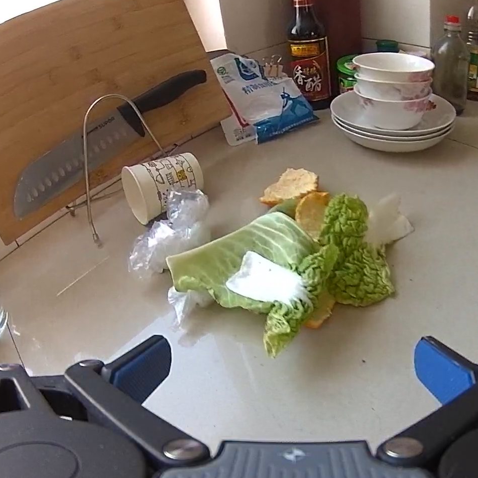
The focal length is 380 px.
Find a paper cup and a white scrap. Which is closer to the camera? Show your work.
Paper cup: at (148, 181), depth ≈ 37.9 cm
White scrap: at (260, 278), depth ≈ 28.9 cm
Compare the depths: 28.9 < 37.9
Answer: white scrap
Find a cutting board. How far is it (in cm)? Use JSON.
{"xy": [20, 86], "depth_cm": 31.0}
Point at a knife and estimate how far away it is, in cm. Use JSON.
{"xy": [53, 172], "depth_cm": 35.0}
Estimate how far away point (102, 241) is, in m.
0.40
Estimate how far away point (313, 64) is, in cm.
56.4
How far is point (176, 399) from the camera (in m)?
0.25
